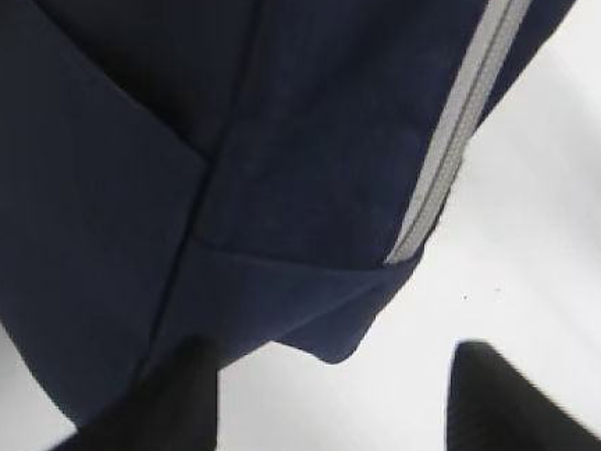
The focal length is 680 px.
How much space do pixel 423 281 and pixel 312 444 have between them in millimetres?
120

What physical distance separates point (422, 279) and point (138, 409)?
12.68 inches

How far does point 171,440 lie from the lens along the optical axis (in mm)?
89

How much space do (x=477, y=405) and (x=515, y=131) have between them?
421 millimetres

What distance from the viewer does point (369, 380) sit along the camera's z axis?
35.5 cm

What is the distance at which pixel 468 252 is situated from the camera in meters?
0.422

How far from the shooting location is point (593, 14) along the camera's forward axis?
60.5 centimetres

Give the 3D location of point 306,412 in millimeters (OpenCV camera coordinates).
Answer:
(3, 91, 333)

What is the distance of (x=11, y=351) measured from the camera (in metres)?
0.288

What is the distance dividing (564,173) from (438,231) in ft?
0.455

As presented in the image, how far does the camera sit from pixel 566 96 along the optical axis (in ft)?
1.754

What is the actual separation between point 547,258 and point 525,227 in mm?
25

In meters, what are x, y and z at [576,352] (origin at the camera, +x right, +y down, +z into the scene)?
(0.174, 0.080, 0.428)

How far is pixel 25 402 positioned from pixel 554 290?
1.051 feet

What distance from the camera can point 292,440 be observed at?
32.4 cm

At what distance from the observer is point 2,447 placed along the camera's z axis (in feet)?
0.895

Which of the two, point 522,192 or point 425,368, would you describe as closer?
point 425,368

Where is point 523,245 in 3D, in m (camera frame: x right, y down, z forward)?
(0.147, 0.013, 0.447)

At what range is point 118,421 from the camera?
8.7cm
